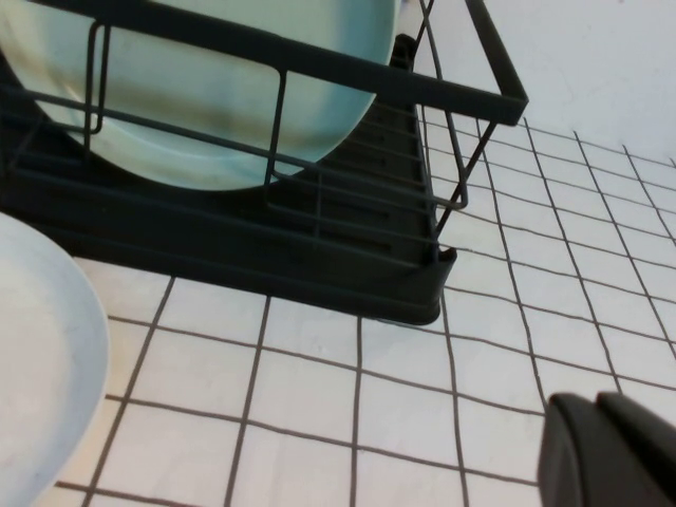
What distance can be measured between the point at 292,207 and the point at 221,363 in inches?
4.19

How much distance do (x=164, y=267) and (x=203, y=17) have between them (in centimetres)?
12.7

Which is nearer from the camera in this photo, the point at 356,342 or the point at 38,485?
the point at 38,485

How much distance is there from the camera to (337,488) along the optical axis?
0.833 ft

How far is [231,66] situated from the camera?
1.025 ft

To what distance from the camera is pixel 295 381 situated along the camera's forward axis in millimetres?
286

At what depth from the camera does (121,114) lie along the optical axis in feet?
0.974

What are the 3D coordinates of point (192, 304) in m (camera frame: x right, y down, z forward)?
(-0.065, 0.021, 0.302)

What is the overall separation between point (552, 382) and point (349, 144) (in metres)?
0.187

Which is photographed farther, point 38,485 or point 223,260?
point 223,260

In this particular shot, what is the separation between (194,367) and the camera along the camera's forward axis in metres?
0.280

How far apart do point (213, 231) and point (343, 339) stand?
3.35 inches

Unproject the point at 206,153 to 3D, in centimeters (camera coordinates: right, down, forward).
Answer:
(-6.5, -5.7, 33.7)

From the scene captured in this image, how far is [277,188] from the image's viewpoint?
1.179ft

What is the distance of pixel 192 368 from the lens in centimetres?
27.9

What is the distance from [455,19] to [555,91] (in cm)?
10.1

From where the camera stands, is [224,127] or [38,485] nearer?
[38,485]

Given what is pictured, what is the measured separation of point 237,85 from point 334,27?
56 millimetres

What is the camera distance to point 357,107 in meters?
0.308

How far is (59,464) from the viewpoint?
0.749 feet

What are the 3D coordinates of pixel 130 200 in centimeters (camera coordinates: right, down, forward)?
(-9.9, -3.0, 31.8)
